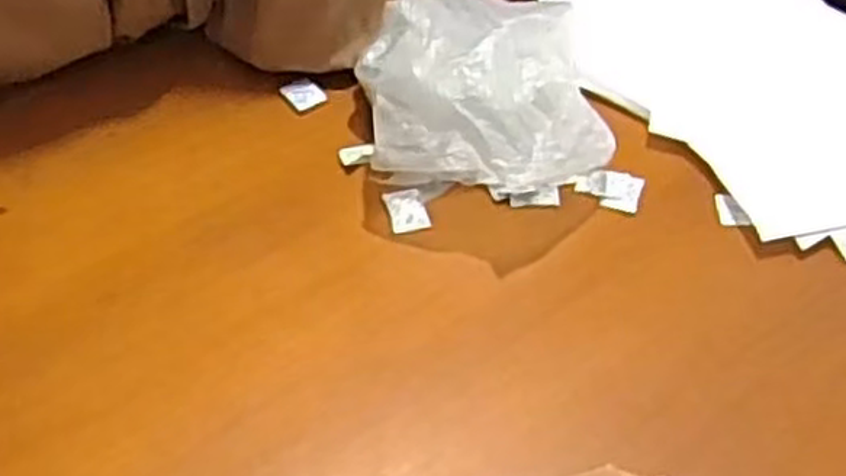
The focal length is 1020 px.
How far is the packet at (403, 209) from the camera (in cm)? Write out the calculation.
Opposite edges: (400, 189), (413, 233)
Physical size ≈ 3.6 cm
Apparent size = √((413 − 400)² + (233 − 189)²) = 46 px
Depth = focal length × physical size ÷ apparent size = 1020 × 3.6 ÷ 46 = 79.8 cm
